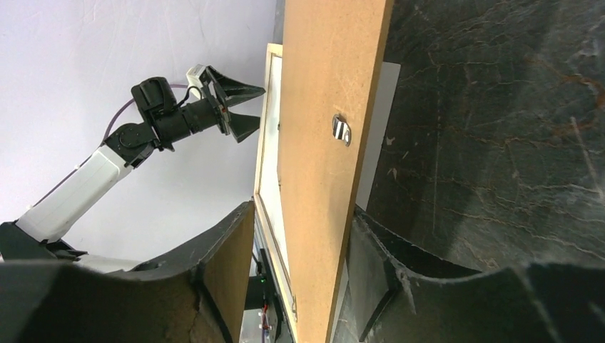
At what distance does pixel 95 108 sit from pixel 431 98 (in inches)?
29.02

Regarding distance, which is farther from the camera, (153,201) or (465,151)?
(153,201)

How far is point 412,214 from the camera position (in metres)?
0.206

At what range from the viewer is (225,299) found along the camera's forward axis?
0.091 metres

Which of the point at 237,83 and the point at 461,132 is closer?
the point at 461,132

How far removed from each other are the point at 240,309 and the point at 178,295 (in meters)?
0.064

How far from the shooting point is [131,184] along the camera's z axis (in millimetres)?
772

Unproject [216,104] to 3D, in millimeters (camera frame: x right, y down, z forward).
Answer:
(-157, -127, 575)

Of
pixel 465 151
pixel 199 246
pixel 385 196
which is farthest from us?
pixel 385 196

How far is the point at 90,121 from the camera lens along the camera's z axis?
69.0cm

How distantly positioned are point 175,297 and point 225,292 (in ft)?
0.128

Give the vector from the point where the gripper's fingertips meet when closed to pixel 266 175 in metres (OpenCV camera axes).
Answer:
(-0.069, -0.011, 0.488)

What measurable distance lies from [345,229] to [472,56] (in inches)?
4.53

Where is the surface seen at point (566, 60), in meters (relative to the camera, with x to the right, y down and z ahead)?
(0.103, -0.044, 0.119)

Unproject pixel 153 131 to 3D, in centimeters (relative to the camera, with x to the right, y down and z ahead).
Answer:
(-26.6, -7.5, 55.3)

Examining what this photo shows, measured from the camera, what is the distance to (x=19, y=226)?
0.473 meters

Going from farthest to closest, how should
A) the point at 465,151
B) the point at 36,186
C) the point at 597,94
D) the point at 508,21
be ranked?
1. the point at 36,186
2. the point at 465,151
3. the point at 508,21
4. the point at 597,94

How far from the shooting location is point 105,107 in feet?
2.255

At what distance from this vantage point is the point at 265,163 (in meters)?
0.653

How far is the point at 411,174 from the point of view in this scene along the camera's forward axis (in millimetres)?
207

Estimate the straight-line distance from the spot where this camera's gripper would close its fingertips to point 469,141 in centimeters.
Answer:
9.7

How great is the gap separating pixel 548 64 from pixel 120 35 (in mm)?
744

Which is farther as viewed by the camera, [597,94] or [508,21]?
[508,21]

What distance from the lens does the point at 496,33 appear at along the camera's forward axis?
5.81 inches

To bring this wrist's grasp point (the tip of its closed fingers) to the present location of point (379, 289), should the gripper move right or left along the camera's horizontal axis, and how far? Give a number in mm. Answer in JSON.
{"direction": "right", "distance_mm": 22}

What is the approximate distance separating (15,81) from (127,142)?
1.074 feet

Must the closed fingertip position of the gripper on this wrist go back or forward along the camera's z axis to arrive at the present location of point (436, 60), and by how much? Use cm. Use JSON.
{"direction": "forward", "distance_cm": 3.7}
